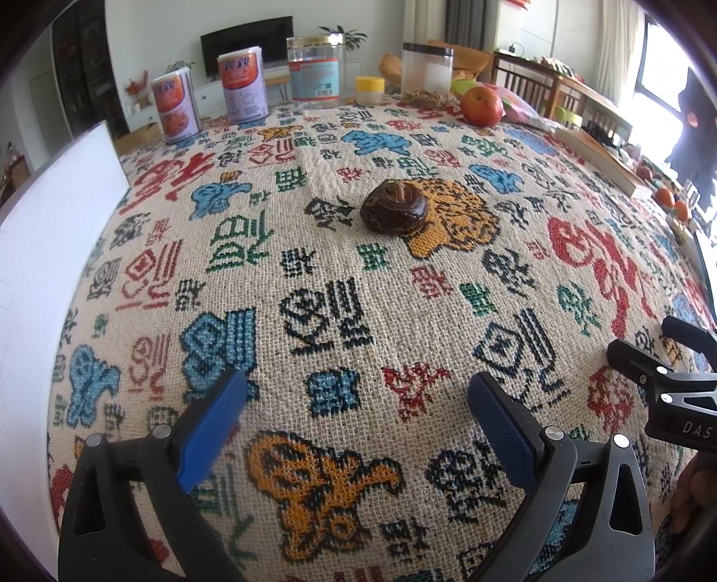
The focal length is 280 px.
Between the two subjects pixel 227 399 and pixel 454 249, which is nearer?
pixel 227 399

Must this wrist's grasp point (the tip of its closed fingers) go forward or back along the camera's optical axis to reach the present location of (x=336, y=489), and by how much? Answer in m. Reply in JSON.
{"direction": "back", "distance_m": 0.044}

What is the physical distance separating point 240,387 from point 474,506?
10.8cm

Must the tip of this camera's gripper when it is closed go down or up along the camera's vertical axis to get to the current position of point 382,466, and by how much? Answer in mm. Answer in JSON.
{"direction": "down", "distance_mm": 31}

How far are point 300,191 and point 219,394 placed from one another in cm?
16.1

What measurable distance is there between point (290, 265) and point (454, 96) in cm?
50.0

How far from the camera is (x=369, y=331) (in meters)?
0.128

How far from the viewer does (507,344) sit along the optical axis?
12.2 cm

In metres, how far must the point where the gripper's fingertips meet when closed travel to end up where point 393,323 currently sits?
0.028

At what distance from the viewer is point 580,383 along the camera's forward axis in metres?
0.105

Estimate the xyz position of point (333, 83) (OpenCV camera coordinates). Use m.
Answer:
(-0.032, -0.316, 0.321)

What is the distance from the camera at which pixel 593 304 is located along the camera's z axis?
0.446 ft

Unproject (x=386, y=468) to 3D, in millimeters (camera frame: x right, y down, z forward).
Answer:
(12, 66, 91)

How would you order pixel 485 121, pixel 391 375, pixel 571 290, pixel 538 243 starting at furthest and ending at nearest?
1. pixel 485 121
2. pixel 538 243
3. pixel 571 290
4. pixel 391 375

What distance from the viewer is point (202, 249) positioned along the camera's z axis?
164 millimetres

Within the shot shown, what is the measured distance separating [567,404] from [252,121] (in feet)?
1.515

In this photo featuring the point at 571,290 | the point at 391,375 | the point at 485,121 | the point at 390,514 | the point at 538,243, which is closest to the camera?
the point at 390,514

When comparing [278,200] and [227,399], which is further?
[278,200]

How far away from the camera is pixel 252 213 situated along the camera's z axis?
186 millimetres

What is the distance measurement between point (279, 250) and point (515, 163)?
0.893ft

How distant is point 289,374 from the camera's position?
11.5cm

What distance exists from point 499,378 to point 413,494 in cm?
6.4

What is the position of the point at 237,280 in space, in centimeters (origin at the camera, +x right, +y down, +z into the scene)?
(-6.6, -0.9, 14.6)

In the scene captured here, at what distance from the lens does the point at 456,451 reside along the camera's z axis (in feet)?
0.306

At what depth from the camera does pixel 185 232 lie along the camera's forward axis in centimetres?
17.6

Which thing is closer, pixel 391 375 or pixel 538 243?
pixel 391 375

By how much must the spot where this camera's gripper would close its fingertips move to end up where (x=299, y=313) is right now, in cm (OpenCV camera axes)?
(-2.7, -2.6, 0.4)
